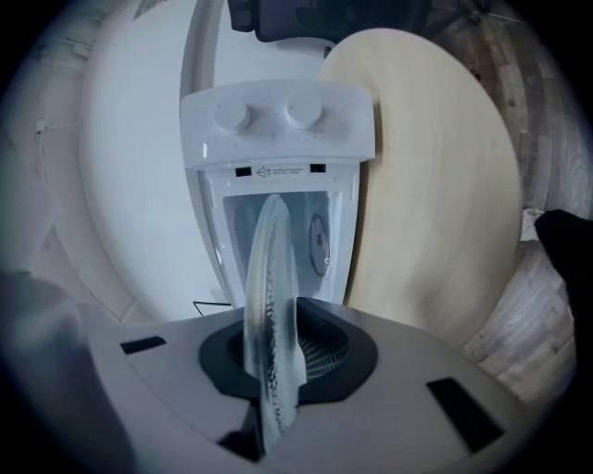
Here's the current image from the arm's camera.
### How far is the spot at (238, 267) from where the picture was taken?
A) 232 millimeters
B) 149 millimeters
A)

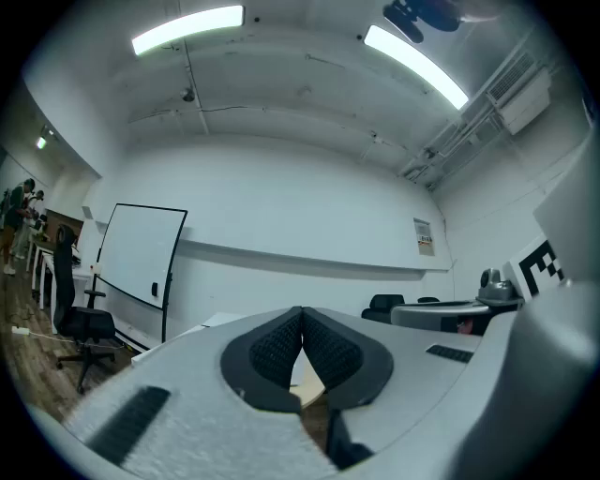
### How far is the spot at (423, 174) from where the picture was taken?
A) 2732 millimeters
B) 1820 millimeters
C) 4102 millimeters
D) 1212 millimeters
B)

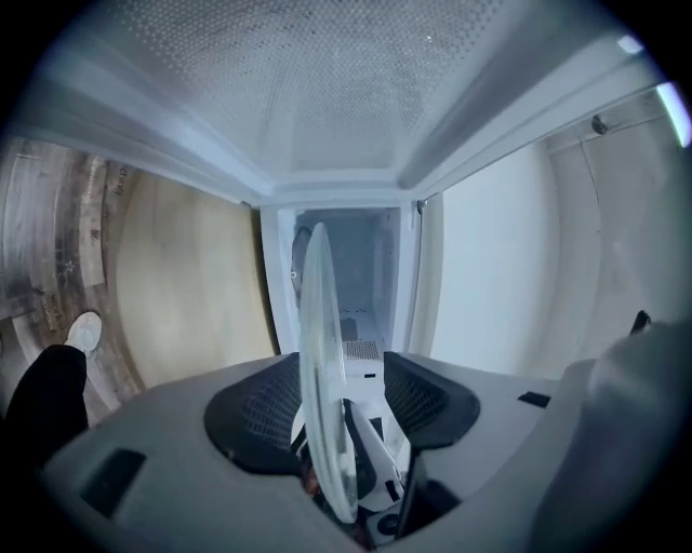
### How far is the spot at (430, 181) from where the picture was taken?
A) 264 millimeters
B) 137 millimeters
B)

